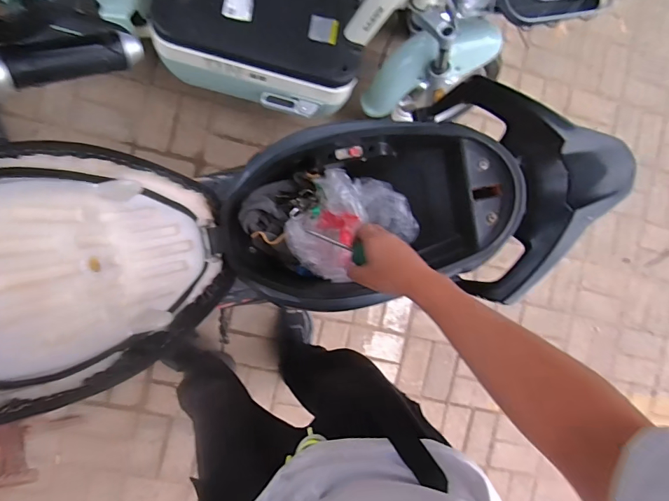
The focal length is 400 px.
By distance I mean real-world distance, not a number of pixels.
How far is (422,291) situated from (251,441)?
1.383 ft

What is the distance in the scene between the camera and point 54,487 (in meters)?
1.086

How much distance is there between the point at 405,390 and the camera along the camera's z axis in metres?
1.343

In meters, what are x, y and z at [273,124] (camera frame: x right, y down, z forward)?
(-0.197, -0.401, 1.241)

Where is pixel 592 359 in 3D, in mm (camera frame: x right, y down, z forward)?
(862, 367, 1426)

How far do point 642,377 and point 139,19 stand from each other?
187.2 centimetres

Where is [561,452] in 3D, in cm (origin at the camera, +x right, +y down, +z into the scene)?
(20.3, 18.3, 38.0)

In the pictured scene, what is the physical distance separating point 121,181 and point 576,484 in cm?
60.7

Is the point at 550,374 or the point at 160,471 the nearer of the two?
the point at 550,374

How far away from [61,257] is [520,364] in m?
0.486

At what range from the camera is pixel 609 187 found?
1.863ft

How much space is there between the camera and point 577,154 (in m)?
0.565

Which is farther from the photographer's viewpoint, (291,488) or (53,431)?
(53,431)

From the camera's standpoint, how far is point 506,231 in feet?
1.915

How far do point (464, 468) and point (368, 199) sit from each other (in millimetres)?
403

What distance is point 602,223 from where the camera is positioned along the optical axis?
1423 mm

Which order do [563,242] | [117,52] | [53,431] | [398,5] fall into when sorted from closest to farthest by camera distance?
[117,52] → [563,242] → [398,5] → [53,431]

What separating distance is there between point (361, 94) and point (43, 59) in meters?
0.918

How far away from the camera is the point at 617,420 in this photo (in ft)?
1.122

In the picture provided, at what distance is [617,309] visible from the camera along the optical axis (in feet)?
4.762

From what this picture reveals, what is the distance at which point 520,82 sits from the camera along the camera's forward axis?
4.590 ft

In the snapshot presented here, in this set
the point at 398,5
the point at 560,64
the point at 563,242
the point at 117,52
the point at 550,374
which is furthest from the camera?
the point at 560,64

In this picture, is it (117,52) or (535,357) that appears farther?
(535,357)
